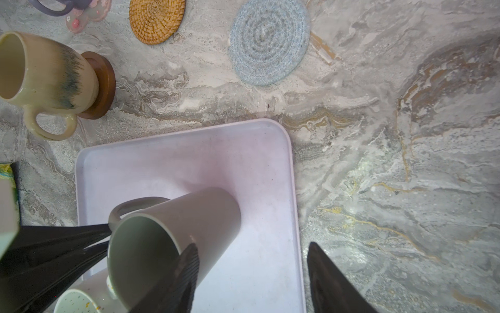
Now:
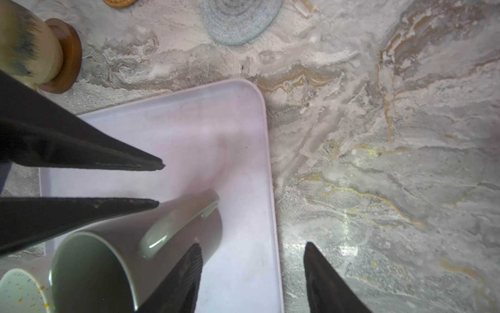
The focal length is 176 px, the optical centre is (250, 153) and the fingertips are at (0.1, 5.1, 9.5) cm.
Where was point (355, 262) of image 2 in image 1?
[373, 289]
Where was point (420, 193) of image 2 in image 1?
[434, 230]
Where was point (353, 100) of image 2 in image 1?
[373, 142]
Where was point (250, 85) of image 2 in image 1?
[276, 124]
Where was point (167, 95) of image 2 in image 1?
[197, 129]
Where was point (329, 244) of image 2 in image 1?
[349, 271]
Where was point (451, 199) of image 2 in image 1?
[464, 237]
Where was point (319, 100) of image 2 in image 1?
[340, 139]
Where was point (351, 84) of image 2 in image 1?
[370, 127]
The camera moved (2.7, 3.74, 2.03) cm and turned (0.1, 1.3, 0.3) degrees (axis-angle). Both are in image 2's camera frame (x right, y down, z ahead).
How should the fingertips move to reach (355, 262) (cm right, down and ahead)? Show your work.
Same point in image 1: (373, 289)
Lens distortion: small, but non-square pixels can throw off triangulation
Estimated depth ≈ 17.4 cm
Right of the camera ≈ 10.5 cm
Down from the camera ≈ 10.1 cm
Offset = (right, down, depth) − fingertips = (10.5, 10.1, 17.4) − (0.1, 5.1, 9.5) = (10.4, 5.0, 7.9) cm
Between the fingers? no
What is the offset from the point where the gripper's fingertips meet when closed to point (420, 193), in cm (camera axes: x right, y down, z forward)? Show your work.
Same point in image 1: (434, 230)
Lens distortion: small, but non-square pixels can throw off triangulation
Estimated depth ≈ 15.9 cm
Right of the camera ≈ 15.4 cm
Down from the camera ≈ 3.4 cm
Offset = (right, down, depth) − fingertips = (15.4, 3.4, 15.9) − (0.1, 5.1, 9.5) = (15.3, -1.7, 6.4) cm
Between the fingers? no
